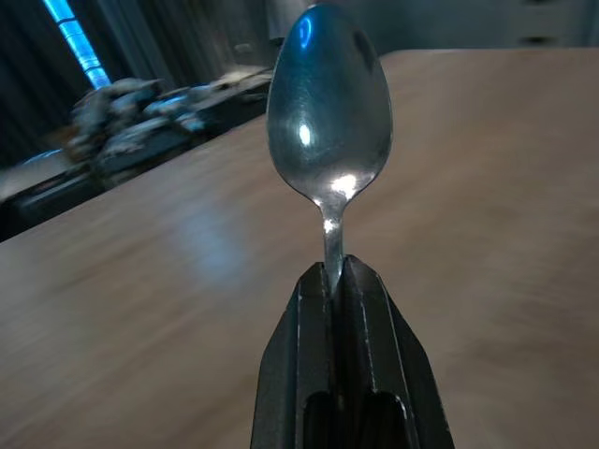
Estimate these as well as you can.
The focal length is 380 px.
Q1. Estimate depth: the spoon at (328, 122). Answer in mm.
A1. 116 mm

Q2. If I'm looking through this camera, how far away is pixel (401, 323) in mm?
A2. 79 mm

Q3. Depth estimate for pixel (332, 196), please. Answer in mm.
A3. 117 mm

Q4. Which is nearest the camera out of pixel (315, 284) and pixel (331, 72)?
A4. pixel (315, 284)

